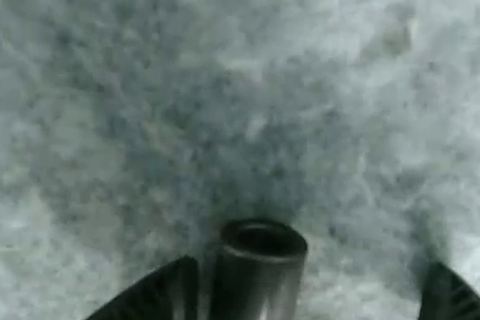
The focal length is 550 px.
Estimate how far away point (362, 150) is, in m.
0.11
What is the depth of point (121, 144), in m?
0.12
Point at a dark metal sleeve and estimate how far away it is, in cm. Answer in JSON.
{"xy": [253, 307], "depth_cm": 11.3}
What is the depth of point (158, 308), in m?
0.10
